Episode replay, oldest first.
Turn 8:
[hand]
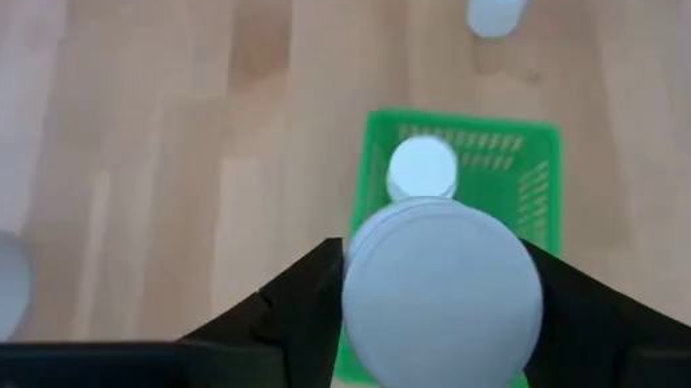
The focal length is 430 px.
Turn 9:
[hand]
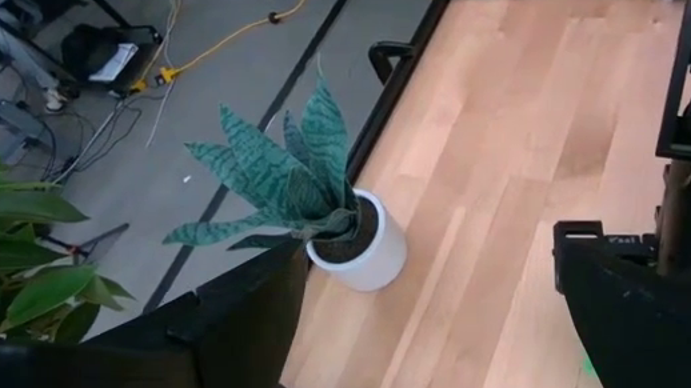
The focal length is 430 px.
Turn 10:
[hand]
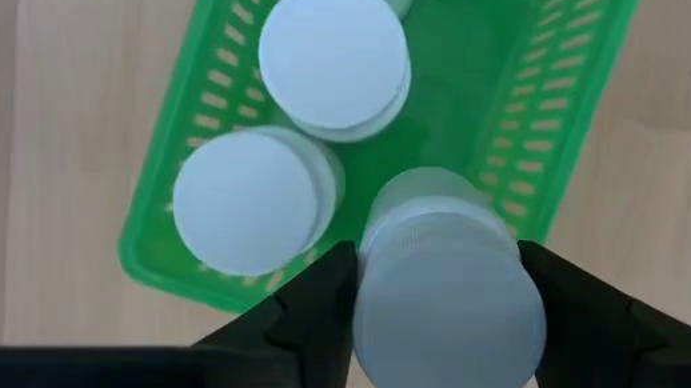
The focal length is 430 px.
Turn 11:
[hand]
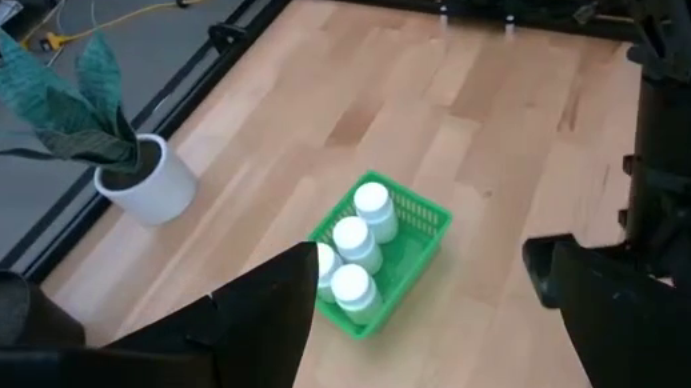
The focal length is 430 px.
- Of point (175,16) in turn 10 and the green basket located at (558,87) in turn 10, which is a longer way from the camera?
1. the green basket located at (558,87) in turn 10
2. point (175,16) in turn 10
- 2.
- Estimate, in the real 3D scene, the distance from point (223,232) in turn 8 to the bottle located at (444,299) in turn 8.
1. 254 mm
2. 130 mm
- 1.
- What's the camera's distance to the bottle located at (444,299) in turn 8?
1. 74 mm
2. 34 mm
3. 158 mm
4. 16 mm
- 1.
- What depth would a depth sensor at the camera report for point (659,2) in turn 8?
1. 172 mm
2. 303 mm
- 2.
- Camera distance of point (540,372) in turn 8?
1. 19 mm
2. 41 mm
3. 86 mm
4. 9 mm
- 3.
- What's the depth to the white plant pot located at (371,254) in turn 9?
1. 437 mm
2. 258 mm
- 1.
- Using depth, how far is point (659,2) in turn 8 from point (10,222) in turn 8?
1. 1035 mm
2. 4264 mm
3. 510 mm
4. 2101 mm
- 3.
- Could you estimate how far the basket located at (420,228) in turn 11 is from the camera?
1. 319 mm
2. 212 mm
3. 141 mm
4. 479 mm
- 4.
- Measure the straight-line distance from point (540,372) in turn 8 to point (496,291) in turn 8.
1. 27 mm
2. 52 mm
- 1.
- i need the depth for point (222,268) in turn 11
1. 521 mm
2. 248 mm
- 1.
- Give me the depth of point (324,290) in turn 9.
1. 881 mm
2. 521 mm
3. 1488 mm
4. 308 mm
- 2.
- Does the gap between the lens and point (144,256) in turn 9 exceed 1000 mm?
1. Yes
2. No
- 1.
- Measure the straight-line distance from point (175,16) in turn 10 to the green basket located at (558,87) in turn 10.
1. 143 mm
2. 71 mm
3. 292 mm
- 1.
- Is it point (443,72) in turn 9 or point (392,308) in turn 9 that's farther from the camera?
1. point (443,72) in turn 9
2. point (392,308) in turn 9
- 1.
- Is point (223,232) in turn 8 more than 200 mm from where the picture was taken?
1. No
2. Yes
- 2.
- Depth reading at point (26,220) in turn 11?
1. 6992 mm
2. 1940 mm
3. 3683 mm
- 2.
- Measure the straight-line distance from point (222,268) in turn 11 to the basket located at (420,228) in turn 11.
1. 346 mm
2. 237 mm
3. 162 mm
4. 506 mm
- 2.
